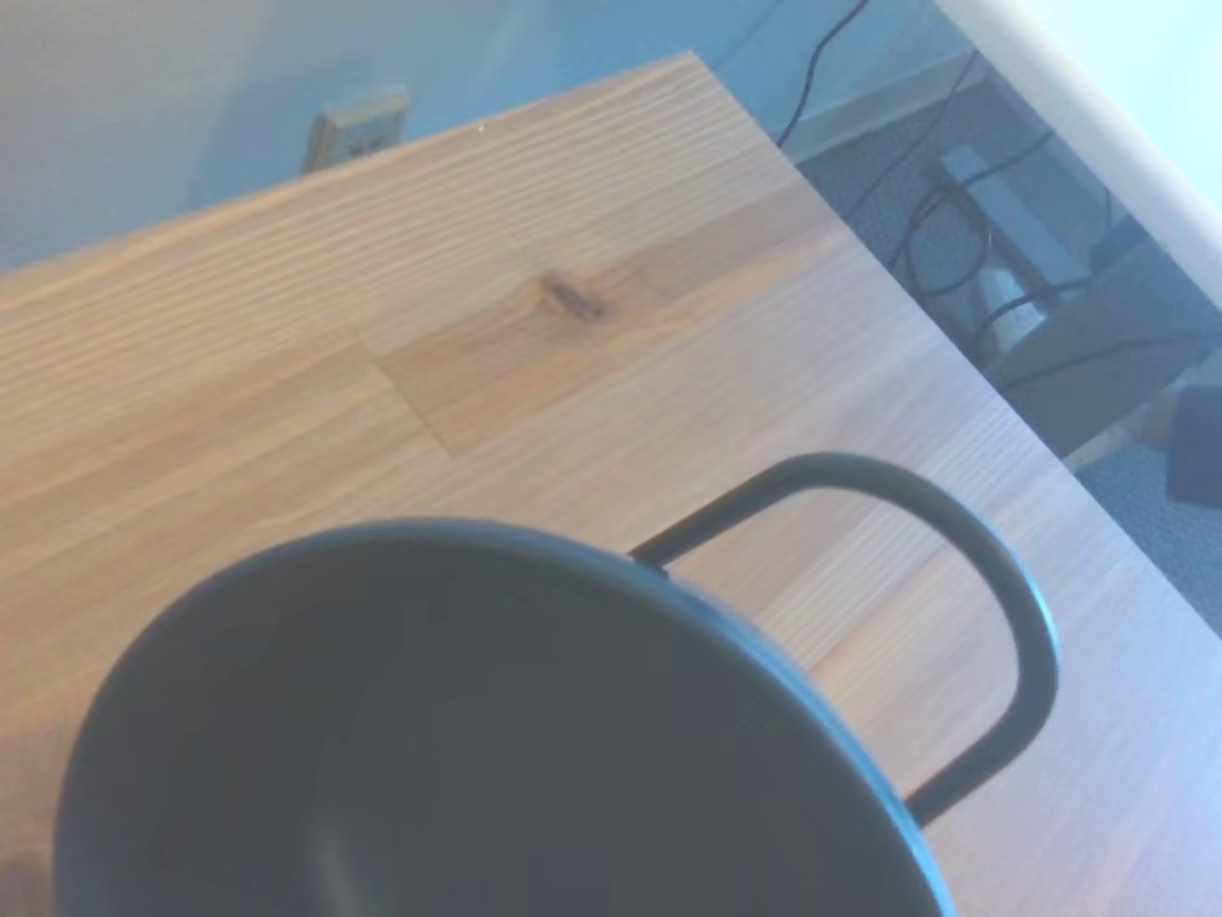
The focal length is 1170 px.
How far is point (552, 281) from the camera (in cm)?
33.0
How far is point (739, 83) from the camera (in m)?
1.319
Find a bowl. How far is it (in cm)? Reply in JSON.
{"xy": [478, 726], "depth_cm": 18.7}
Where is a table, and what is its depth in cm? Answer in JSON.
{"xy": [287, 325], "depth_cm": 28.7}
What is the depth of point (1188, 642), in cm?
35.7
